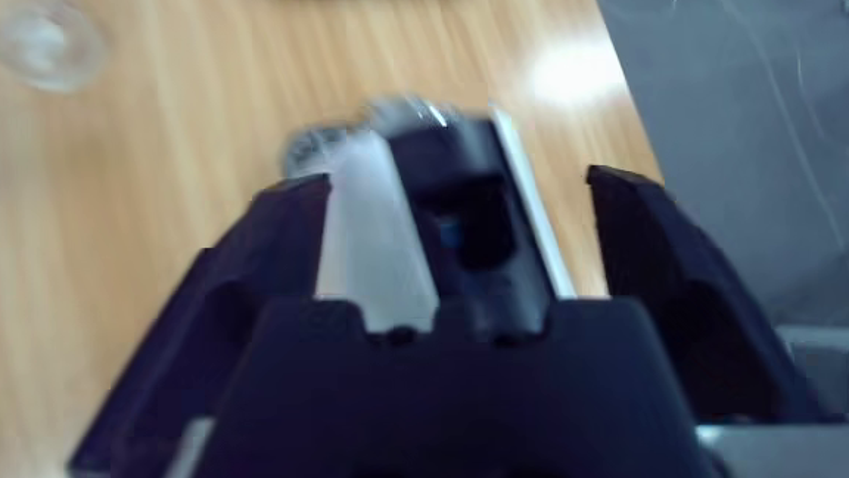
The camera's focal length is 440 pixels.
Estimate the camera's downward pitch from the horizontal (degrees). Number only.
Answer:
70
